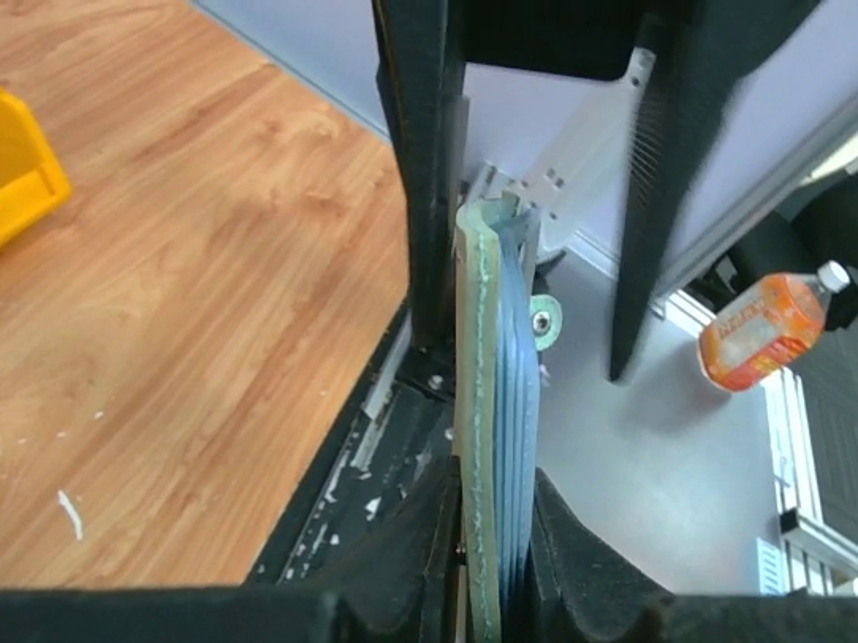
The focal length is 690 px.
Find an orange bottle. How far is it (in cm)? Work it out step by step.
Pixel: (768, 325)
Edge pixels: (703, 368), (847, 273)
Size in pixels = sqrt((847 - 703)**2 + (368 - 273)**2) = 173 px
Real size ~ 20.5 cm
Distance from the camera = focal length * real size / size in pixels = 690 * 20.5 / 173 = 81.8 cm
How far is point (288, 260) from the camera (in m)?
0.619
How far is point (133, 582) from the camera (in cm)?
41.1
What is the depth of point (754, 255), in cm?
232.7
